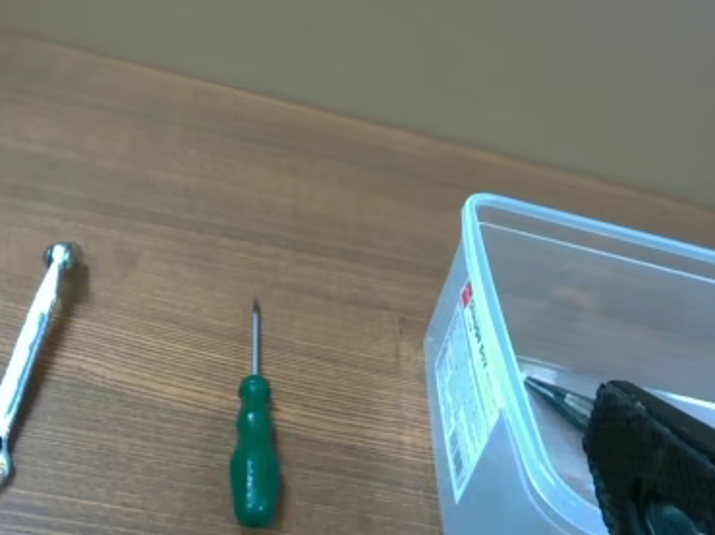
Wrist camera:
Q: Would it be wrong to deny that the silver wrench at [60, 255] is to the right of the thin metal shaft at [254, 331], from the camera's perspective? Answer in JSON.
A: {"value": "no"}
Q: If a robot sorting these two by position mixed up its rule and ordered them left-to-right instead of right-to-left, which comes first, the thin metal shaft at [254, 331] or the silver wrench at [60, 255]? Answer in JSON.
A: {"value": "the silver wrench"}
